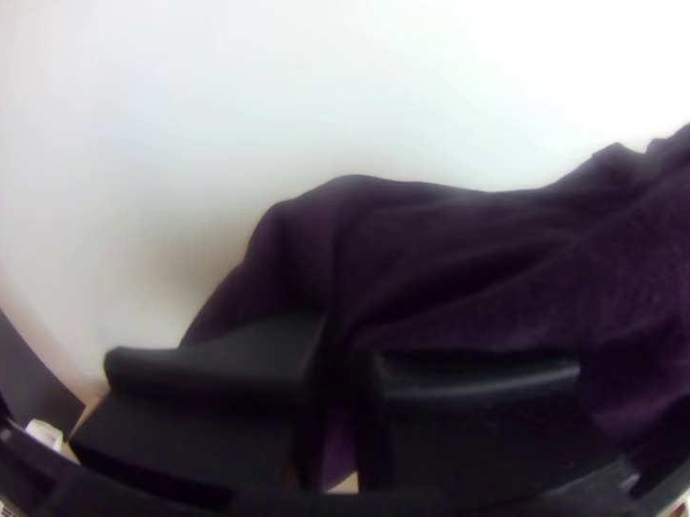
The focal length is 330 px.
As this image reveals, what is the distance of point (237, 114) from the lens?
334 millimetres

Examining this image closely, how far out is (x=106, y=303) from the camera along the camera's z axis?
1.850 ft

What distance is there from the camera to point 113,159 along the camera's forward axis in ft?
1.235

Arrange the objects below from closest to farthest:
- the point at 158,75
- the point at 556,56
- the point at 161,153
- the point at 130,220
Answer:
the point at 556,56, the point at 158,75, the point at 161,153, the point at 130,220

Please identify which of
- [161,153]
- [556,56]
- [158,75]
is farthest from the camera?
[161,153]

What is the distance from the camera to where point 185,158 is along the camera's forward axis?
1.212 feet

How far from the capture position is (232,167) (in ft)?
1.221

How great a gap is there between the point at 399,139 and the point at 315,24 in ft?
0.506

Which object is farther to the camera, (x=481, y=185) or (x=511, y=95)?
(x=481, y=185)

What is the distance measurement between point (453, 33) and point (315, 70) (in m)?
0.151

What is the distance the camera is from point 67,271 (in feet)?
1.758

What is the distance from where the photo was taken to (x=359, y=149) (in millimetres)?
348

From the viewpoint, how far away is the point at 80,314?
618 mm

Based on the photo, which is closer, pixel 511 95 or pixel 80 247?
pixel 511 95

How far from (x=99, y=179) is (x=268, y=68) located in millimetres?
330

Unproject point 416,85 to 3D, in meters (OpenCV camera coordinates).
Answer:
(0.075, -0.177, 0.301)

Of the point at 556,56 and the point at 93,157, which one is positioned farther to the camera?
the point at 93,157

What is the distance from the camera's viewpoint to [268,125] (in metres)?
0.340

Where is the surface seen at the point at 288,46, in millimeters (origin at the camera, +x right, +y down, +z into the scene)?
(-59, -219, 287)

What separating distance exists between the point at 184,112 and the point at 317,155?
175mm

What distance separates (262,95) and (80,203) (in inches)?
15.59

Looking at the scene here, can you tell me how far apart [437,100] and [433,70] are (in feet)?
0.107

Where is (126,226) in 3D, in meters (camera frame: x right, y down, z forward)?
(-0.348, -0.041, 0.442)
